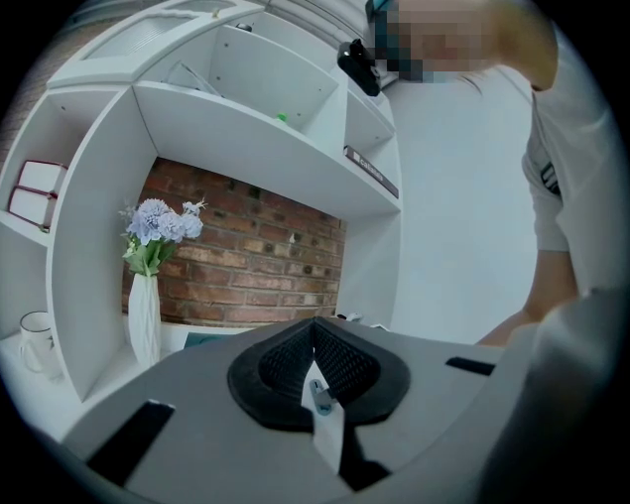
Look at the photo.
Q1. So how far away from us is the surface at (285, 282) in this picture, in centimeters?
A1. 54.1 cm.

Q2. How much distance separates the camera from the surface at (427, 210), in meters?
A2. 0.472 m.

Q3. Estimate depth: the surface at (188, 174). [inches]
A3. 13.5 in.

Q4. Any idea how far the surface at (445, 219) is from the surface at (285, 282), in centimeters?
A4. 62.5 cm.

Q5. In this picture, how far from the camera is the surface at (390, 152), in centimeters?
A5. 46.9 cm.

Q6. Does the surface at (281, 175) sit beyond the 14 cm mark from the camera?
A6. Yes.

